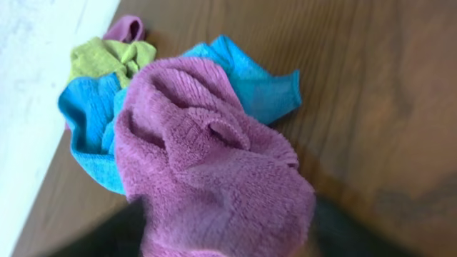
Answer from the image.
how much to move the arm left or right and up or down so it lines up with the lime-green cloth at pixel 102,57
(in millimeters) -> Left: 163 mm; up: 30 mm
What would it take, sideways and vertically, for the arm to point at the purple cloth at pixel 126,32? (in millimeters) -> Left: 143 mm; up: 58 mm
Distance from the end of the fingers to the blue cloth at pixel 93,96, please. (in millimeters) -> ~235 mm
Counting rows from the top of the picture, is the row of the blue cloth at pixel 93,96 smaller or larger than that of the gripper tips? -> Smaller
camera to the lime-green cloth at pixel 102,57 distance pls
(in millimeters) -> ~300 mm
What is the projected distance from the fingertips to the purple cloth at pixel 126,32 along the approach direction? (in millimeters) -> ~278 mm
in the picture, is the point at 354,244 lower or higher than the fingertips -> Lower
